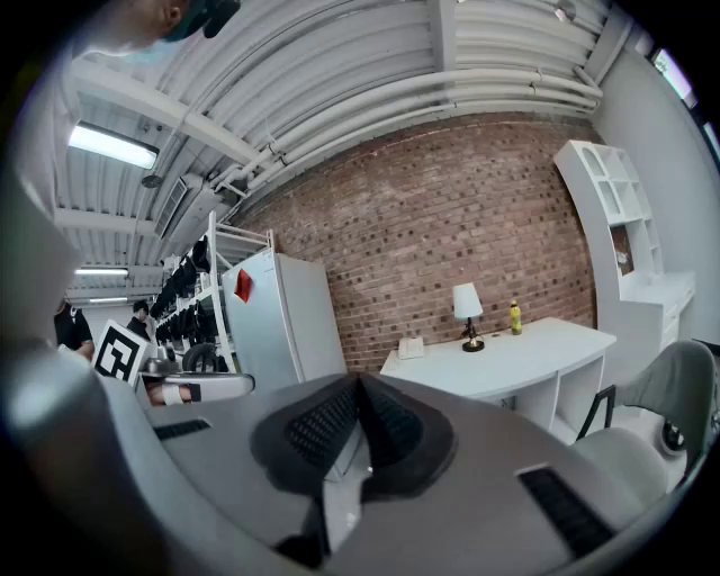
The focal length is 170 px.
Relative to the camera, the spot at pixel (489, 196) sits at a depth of 1002 mm.
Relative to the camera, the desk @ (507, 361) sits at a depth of 623 mm.
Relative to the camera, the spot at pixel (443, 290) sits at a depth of 1120 mm.
